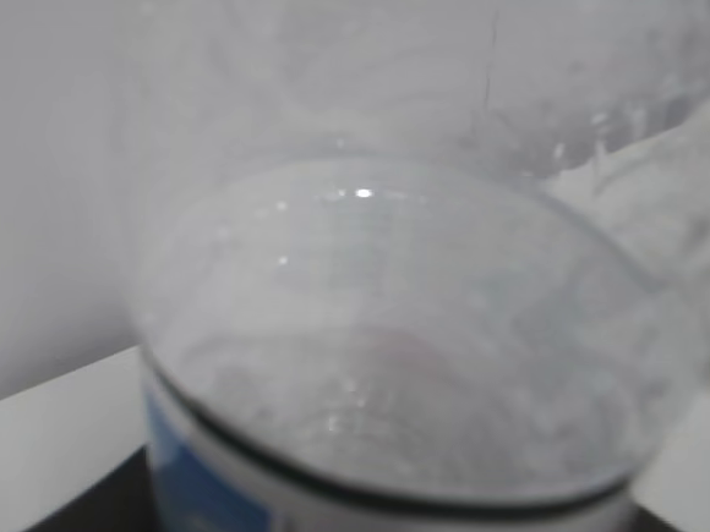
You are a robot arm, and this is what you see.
| pixel column 3, row 245 range from camera | 0.246 metres |
| pixel column 58, row 218 camera depth | 0.257 metres |
| pixel column 49, row 327 camera distance | 0.272 metres |
